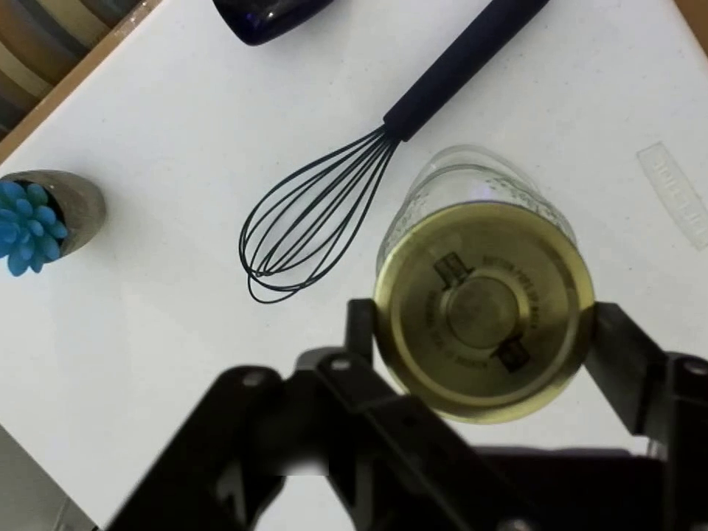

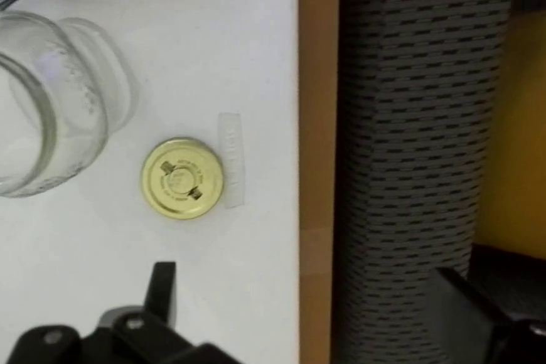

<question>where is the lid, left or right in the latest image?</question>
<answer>Left</answer>
